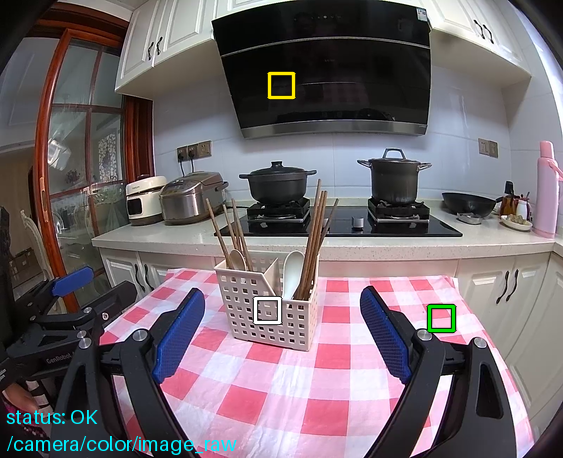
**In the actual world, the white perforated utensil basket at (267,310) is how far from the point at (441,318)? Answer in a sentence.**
The straight-line distance between the white perforated utensil basket at (267,310) and the point at (441,318) is 35.0 cm.

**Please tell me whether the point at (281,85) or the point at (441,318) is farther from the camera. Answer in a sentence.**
Comparing the point at (281,85) with the point at (441,318), the object at greater depth is the point at (281,85).

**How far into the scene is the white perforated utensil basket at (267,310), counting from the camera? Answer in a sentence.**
The white perforated utensil basket at (267,310) sits 31.2 cm from the camera.

